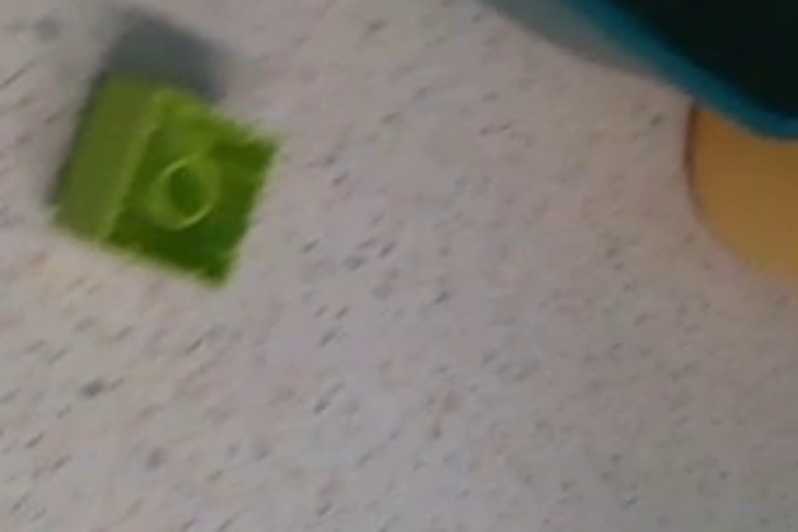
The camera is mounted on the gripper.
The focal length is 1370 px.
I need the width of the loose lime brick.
0.037m
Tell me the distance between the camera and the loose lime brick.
0.252m
